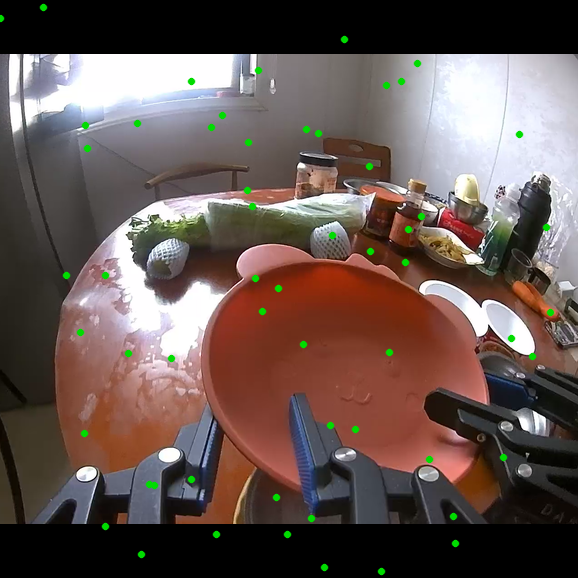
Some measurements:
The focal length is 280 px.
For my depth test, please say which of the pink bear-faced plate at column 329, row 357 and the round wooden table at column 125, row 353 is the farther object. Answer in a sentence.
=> The farther one is the round wooden table.
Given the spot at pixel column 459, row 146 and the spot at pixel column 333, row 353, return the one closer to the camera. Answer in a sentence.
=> The spot at pixel column 333, row 353 is closer.
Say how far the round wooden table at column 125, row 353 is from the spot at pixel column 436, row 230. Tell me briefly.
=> Straight line: 68.6 centimeters.
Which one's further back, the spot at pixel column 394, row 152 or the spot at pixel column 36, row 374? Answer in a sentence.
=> The spot at pixel column 394, row 152 lies farther out.
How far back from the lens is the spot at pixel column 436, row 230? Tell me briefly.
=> Around 61.3 centimeters.
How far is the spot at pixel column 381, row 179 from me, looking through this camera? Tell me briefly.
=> 140.4 centimeters from the camera.
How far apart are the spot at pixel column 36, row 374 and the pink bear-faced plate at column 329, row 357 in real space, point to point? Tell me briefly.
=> Around 118.0 centimeters, point to point.
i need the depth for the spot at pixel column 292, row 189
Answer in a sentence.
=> It's 80.2 centimeters away.
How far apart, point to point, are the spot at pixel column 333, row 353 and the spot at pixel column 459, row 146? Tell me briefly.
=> approx 130.5 centimeters
